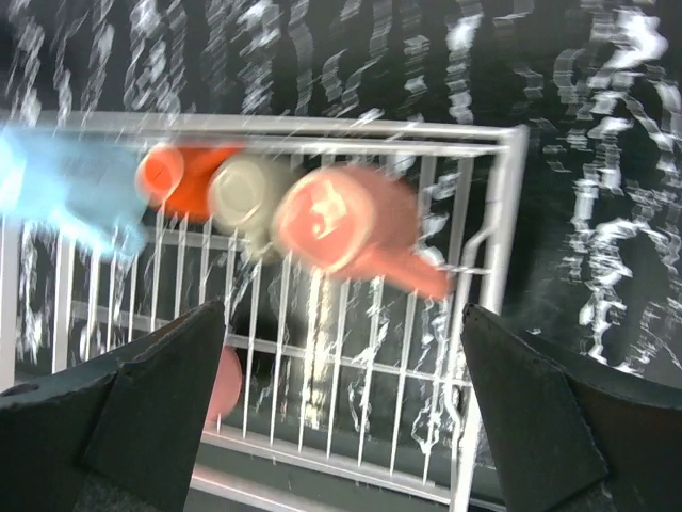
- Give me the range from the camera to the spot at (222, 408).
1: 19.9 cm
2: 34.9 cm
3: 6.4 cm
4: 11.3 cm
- 2
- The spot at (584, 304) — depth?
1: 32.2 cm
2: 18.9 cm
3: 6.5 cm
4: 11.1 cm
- 1
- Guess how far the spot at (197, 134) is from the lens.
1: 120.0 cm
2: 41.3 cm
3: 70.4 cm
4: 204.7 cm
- 2
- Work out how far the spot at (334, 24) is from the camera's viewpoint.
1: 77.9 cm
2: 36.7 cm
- 2
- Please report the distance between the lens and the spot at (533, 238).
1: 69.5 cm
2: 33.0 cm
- 2
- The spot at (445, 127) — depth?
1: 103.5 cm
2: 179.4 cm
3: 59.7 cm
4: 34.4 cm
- 4
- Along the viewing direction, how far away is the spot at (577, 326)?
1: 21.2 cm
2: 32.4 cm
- 2
